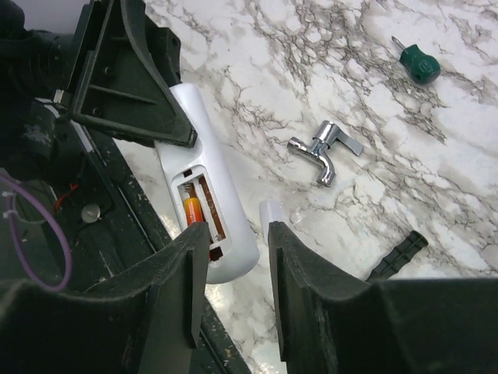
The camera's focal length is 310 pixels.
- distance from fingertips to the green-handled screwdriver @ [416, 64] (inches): 16.0
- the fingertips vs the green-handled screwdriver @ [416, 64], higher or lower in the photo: lower
